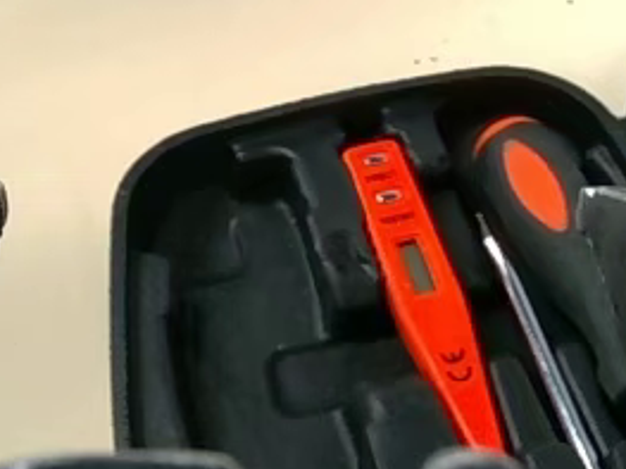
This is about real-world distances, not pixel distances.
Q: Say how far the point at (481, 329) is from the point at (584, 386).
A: 29 mm
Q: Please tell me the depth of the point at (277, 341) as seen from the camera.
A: 244 mm
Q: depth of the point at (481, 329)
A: 239 mm
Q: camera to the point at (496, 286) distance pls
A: 245 mm
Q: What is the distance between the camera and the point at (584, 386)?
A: 221 mm
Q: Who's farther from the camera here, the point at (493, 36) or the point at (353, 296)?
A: the point at (493, 36)
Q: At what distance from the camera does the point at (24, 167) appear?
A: 289 mm
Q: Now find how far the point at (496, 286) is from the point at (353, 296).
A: 37 mm
